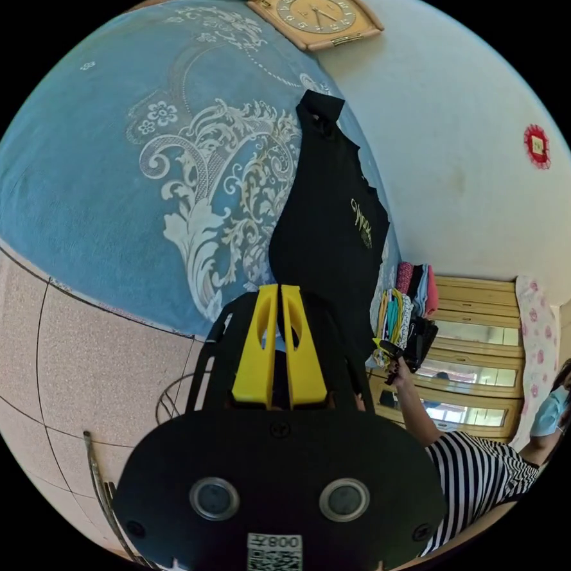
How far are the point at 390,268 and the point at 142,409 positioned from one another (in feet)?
6.046

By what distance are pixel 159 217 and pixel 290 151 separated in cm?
29.5

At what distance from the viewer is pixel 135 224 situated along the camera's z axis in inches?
5.66

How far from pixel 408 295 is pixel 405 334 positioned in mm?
662

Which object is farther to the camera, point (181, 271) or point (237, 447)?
point (181, 271)

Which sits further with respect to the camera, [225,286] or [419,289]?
[419,289]

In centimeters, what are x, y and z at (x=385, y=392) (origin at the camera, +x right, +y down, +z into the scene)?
(117.5, 122.4, 167.5)

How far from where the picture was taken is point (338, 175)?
1.545ft

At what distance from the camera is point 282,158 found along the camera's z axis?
30.2 cm

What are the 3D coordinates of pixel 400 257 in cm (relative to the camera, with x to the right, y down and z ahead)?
(125.8, -32.0, 173.8)

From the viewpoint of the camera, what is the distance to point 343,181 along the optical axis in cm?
49.4

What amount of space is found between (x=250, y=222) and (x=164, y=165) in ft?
0.466

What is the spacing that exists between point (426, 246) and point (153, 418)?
2.486 meters

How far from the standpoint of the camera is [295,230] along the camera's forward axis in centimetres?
33.5

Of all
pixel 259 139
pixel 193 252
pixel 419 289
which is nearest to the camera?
pixel 193 252

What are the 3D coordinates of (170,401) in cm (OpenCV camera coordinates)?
(-61.2, 60.9, 71.8)

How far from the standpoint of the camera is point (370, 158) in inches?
32.25

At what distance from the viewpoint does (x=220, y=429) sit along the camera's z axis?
43 mm

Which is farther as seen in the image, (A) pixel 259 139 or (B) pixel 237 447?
(A) pixel 259 139

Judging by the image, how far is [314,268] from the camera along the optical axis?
1.262 ft

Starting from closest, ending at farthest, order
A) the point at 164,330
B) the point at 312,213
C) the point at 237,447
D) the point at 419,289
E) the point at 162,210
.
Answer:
the point at 237,447
the point at 162,210
the point at 312,213
the point at 164,330
the point at 419,289

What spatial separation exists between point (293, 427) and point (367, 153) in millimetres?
1170

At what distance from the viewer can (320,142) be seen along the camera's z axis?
15.86 inches
